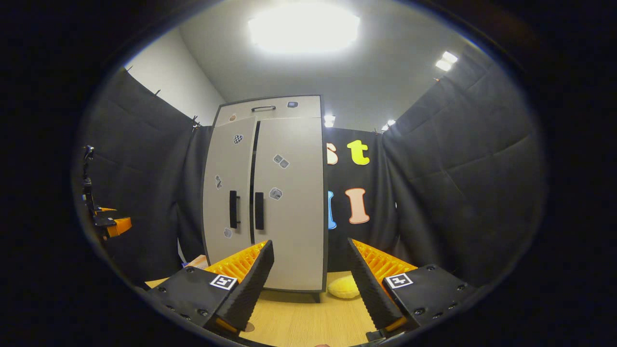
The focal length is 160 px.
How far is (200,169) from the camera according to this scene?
1.06 meters

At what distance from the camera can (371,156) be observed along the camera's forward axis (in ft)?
4.22

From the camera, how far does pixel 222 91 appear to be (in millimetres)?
2114

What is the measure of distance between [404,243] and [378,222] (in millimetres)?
296

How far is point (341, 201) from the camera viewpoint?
3.640ft

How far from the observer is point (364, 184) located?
1.18 meters

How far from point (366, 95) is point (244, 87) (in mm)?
2175

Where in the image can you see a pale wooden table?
[308,321]

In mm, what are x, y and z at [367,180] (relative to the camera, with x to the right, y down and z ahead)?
(475, 34, 1193)

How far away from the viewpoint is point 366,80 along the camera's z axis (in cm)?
189.8

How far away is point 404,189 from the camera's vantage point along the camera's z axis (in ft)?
3.33

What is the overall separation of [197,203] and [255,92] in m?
2.39

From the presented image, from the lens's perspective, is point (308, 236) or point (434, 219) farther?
point (434, 219)

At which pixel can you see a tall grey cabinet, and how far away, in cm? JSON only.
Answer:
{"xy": [289, 202], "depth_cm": 48.8}

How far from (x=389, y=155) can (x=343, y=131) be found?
49.0 cm

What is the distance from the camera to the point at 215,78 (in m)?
1.74

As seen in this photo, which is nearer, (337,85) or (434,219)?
(434,219)

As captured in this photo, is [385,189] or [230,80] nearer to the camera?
[385,189]

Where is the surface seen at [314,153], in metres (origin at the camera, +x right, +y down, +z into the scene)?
(0.019, -0.095, 0.538)
